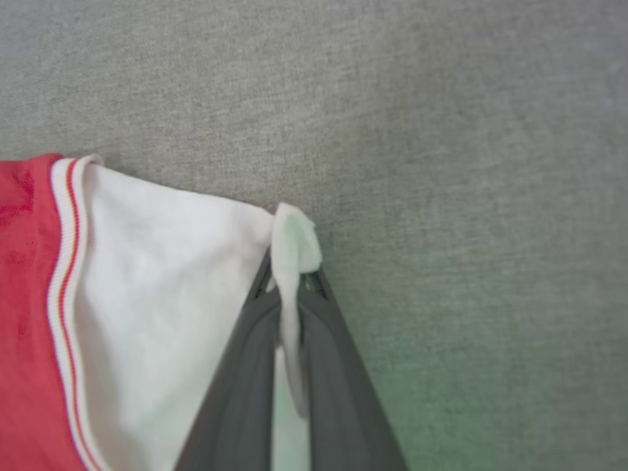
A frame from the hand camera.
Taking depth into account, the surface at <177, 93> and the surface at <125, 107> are 2.1 cm apart.
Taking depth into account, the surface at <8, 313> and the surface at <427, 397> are 14.1 cm apart.
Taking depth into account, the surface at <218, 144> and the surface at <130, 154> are 3.4 cm apart.
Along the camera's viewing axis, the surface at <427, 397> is 10.0 cm out.
